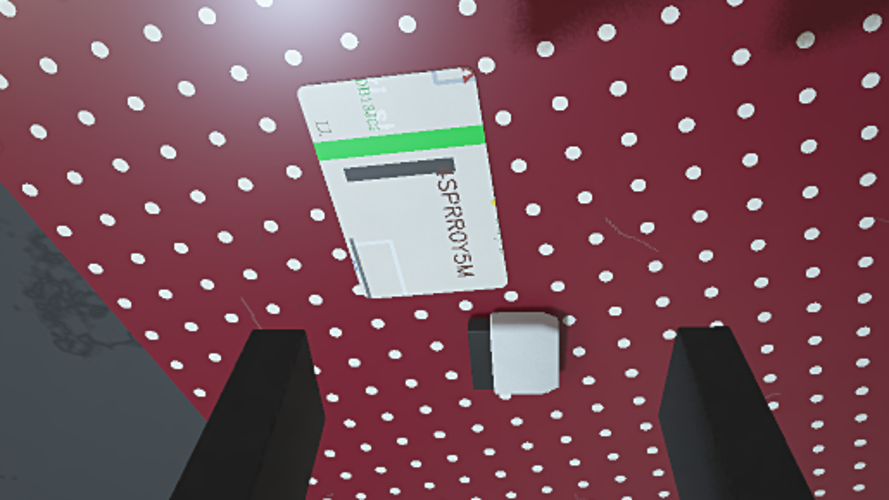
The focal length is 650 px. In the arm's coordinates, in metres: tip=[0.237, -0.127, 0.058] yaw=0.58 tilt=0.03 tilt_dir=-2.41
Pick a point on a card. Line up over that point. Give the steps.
Card: at (409, 180)
Where the gripper would land: (502, 95)
Gap right in the image ≈ -0.031 m
Gap up in the image ≈ -0.030 m
Image right, in the arm's axes = (cos(yaw), sin(yaw)) = (cos(0.58), sin(0.58)) = (0.836, 0.548)
Image up, in the arm's axes = (-sin(yaw), cos(yaw)) = (-0.548, 0.836)
Move = gap right × image right + gap up × image up = -0.031 × (0.836, 0.548) + (-0.030) × (-0.548, 0.836) = (-0.009, -0.042) m
Target = tip + move = (0.237, -0.127) + (-0.009, -0.042) = (0.228, -0.169) m
Length of the move = √((-0.009)² + (-0.042)²) = 0.043 m
Already lined up (within 0.02 m)? 0.043 ≥ 0.02, so no
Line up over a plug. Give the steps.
Plug: at (515, 352)
Where the gripper would land: (502, 95)
Gap right in the image ≈ 0.005 m
Gap up in the image ≈ -0.100 m
Image right, in the arm's axes = (cos(yaw), sin(yaw)) = (cos(0.58), sin(0.58)) = (0.836, 0.548)
Image up, in the arm's axes = (-sin(yaw), cos(yaw)) = (-0.548, 0.836)
Move = gap right × image right + gap up × image up = 0.005 × (0.836, 0.548) + (-0.100) × (-0.548, 0.836) = (0.059, -0.081) m
Target = tip + move = (0.237, -0.127) + (0.059, -0.081) = (0.296, -0.208) m
Length of the move = √(0.059² + (-0.081)²) = 0.100 m
Already lined up (within 0.02 m)? 0.100 ≥ 0.02, so no
